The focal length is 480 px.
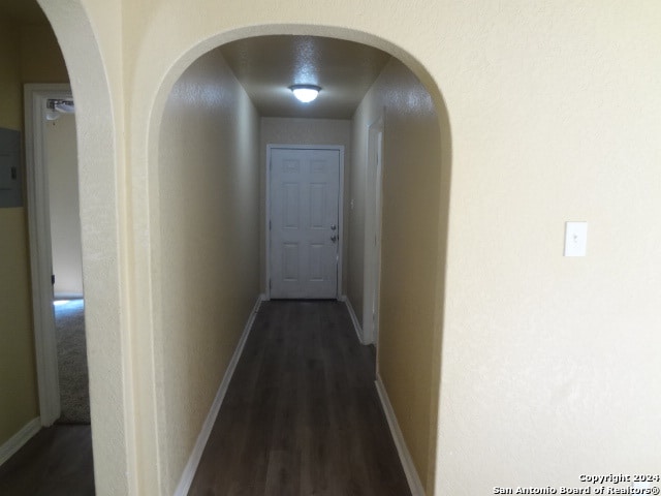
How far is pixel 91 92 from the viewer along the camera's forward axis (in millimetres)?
1513

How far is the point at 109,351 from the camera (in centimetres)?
164

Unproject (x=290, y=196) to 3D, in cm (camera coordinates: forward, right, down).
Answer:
(593, -49, -63)

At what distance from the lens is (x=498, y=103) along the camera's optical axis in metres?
1.59

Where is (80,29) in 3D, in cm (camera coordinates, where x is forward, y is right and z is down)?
(141, -73, -64)

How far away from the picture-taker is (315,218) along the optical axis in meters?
5.97

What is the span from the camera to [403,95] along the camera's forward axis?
8.68ft

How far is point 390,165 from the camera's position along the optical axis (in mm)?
3064

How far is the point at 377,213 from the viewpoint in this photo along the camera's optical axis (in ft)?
13.7

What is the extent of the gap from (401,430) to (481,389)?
981 millimetres

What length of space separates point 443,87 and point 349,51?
5.00 ft

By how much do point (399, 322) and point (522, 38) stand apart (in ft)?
5.11

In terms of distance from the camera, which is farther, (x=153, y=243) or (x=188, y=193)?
(x=188, y=193)

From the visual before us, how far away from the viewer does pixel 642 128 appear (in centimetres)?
164

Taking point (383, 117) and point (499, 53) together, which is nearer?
point (499, 53)

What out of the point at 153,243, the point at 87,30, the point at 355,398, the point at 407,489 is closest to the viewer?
the point at 87,30

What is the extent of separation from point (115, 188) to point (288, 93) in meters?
2.99

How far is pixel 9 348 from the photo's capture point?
8.25 ft

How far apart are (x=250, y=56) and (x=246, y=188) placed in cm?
159

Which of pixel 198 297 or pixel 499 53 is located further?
pixel 198 297

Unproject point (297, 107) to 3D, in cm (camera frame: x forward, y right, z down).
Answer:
(503, -34, -146)

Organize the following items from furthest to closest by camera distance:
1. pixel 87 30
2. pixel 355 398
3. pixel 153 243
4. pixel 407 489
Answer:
pixel 355 398 → pixel 407 489 → pixel 153 243 → pixel 87 30

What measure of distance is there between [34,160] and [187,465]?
180 cm
